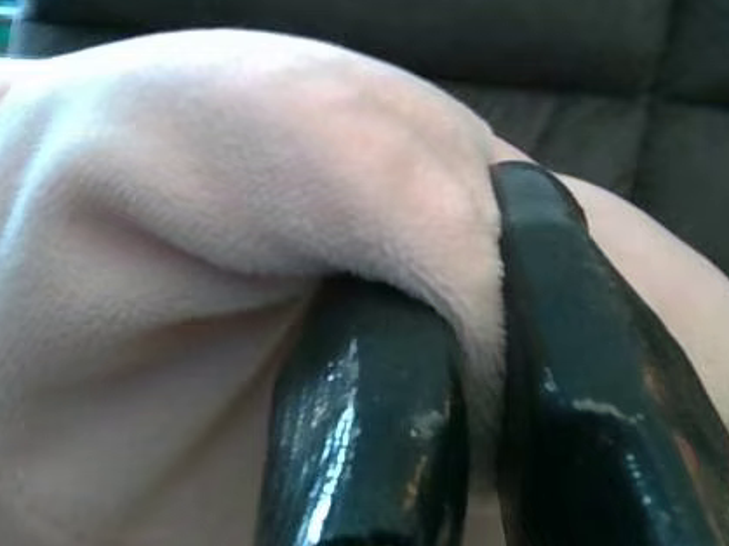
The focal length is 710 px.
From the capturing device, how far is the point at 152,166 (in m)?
0.068

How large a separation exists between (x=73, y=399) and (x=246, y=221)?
31 millimetres

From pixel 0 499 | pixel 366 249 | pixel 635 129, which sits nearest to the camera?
pixel 366 249

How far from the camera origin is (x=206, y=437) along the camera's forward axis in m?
0.080

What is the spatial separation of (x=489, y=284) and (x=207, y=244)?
27 mm

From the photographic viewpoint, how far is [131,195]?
0.068 metres

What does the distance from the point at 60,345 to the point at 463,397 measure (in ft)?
0.137

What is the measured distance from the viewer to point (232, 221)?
0.065m

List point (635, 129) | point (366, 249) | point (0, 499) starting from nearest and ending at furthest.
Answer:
point (366, 249) < point (0, 499) < point (635, 129)

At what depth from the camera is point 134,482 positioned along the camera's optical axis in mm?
82

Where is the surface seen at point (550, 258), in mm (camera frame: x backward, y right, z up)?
(-65, 17, 1)

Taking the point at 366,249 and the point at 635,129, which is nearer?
the point at 366,249

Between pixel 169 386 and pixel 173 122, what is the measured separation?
0.029m

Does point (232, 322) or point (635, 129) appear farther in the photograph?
point (635, 129)

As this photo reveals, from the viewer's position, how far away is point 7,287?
7.4 centimetres

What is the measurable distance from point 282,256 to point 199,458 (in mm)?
30

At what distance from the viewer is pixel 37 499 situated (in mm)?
83

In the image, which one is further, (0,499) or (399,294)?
(0,499)

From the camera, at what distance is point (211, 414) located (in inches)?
3.09

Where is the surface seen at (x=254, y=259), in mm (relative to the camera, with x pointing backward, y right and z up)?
(-66, -10, 1)

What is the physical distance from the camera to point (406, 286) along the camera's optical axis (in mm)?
62

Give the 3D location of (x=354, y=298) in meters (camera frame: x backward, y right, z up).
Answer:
(-0.063, -0.001, -0.002)
